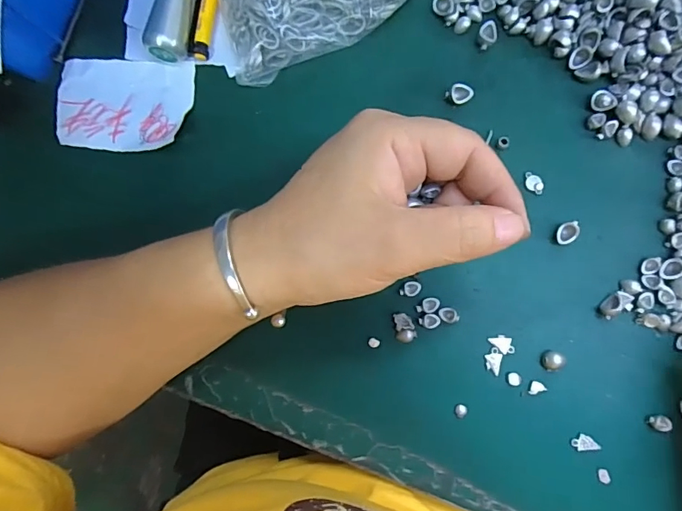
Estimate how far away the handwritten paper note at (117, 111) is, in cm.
25.2
